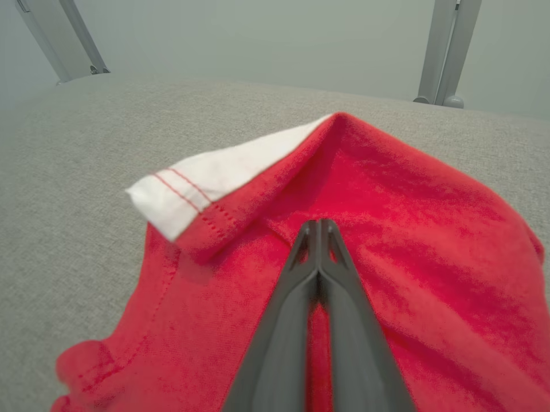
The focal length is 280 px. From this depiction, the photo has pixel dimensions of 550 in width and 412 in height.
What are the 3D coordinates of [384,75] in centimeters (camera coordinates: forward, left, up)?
(56.3, -22.6, 27.4)

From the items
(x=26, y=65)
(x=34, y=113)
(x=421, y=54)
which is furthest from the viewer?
(x=26, y=65)

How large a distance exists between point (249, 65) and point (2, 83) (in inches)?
25.38

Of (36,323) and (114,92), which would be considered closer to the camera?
(36,323)

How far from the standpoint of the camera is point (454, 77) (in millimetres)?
509

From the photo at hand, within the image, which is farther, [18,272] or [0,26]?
[0,26]

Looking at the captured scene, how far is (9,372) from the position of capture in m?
0.140

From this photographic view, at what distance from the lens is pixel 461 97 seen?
526mm

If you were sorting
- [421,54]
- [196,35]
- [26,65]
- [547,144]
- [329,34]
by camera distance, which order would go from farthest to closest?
[26,65] > [196,35] > [329,34] > [421,54] > [547,144]

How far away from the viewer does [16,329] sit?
155mm

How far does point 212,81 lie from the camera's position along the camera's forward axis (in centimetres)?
38.5

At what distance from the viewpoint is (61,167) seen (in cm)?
25.7

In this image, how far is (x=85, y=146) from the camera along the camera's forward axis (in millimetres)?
278

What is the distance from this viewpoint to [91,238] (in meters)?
0.189

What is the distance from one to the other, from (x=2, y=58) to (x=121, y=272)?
0.941 metres

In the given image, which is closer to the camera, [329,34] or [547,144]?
[547,144]

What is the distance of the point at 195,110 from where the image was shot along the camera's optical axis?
0.306 metres

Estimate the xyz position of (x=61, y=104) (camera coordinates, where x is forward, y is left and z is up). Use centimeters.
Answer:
(38.7, 27.6, 13.2)

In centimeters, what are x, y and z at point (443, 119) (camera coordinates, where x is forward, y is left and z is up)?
(24.5, -15.6, 8.1)

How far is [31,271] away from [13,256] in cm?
2.5

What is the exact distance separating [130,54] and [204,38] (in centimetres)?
29.8

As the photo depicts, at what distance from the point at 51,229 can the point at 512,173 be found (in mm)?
317

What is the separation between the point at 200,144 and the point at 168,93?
0.499 ft
